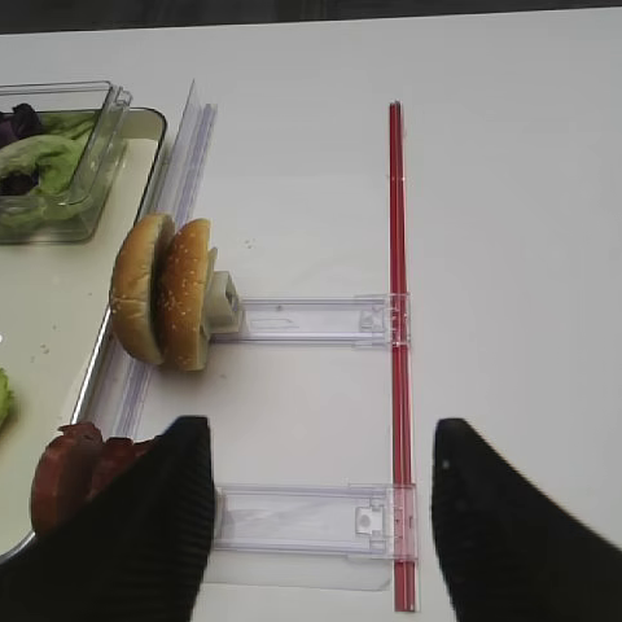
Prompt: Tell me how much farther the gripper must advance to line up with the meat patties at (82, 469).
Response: 15.3 centimetres.

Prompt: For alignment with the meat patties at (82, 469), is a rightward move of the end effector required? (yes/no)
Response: No.

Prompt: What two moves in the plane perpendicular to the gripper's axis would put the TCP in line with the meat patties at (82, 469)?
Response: Left 11.4 centimetres and down 11.7 centimetres.

